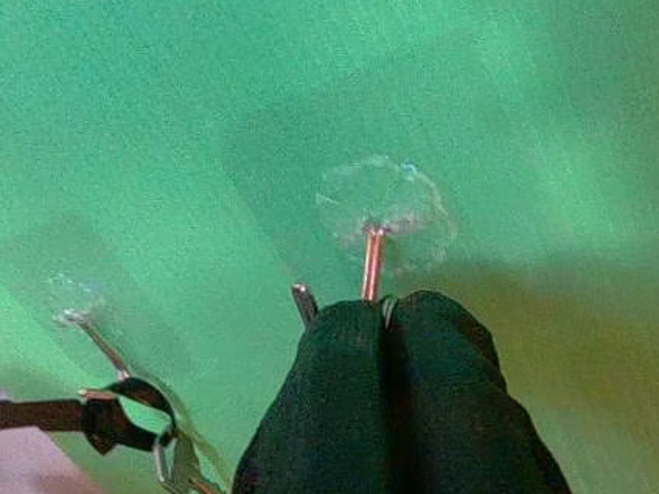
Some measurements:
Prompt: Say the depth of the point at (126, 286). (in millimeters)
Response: 158 mm.

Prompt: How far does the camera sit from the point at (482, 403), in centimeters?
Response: 6.9 cm.

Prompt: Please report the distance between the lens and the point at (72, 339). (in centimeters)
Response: 18.8 cm.

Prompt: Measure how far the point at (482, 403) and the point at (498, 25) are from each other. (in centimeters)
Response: 5.0 cm.

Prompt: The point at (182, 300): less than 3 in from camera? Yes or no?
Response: No.

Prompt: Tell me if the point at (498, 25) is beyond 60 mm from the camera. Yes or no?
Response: Yes.

